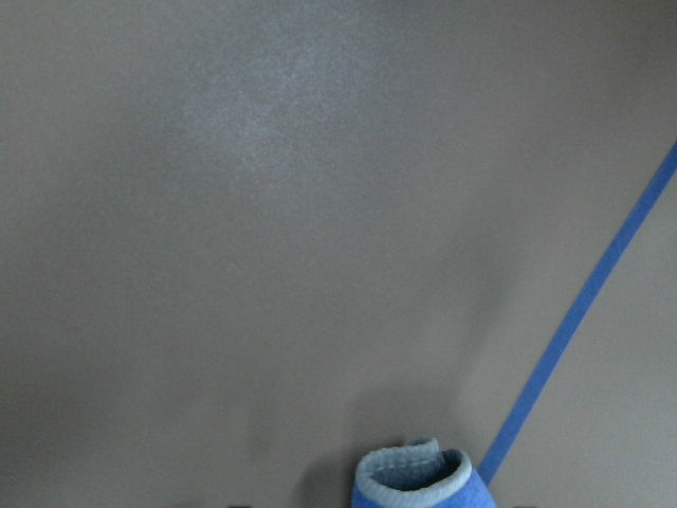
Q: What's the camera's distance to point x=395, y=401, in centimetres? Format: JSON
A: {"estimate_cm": 19.2}
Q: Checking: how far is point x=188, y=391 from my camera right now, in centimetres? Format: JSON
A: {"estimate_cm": 16.1}
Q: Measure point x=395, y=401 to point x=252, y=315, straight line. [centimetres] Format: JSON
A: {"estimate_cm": 6.8}
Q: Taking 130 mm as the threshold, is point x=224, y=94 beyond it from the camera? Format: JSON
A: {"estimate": true}
